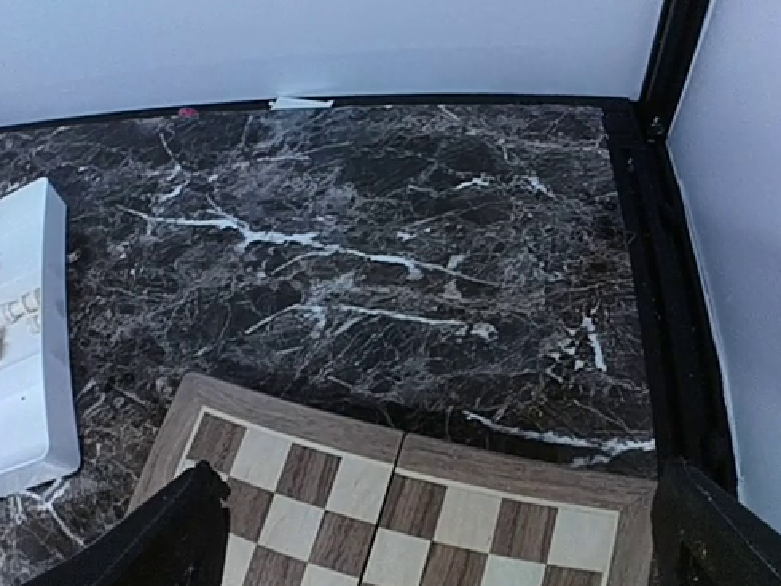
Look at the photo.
the white divided tray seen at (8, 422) lateral side relative to the gripper: left
remaining end effector advance to the white divided tray (mm): 148
